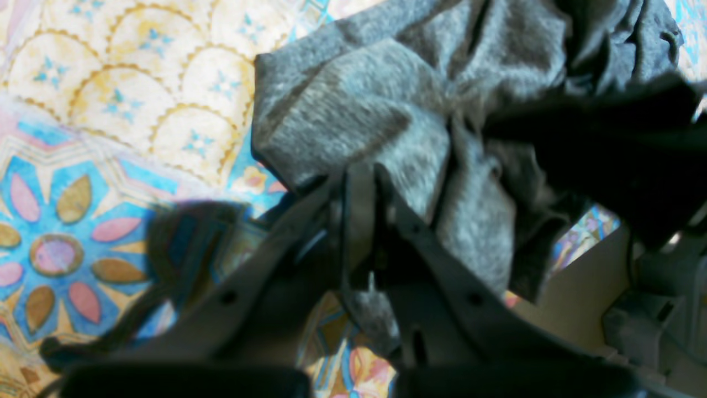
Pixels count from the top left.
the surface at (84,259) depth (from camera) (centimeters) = 11.6
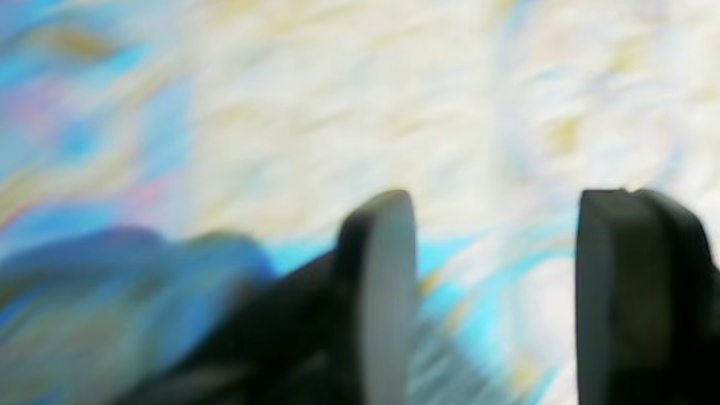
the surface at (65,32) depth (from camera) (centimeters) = 19.1
